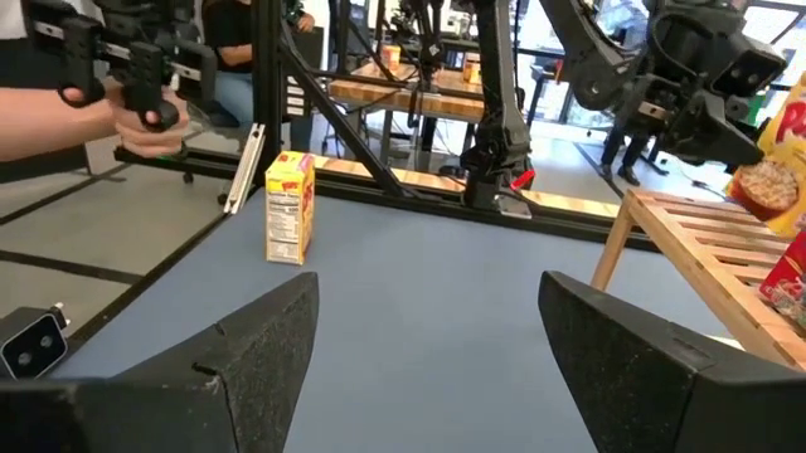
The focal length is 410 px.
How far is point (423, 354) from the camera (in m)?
0.41
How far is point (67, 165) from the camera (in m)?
2.54
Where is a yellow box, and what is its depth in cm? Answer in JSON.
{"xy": [290, 174], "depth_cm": 45.3}
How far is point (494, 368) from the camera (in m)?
0.40
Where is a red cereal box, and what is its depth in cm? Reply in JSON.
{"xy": [782, 288], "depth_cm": 23.4}
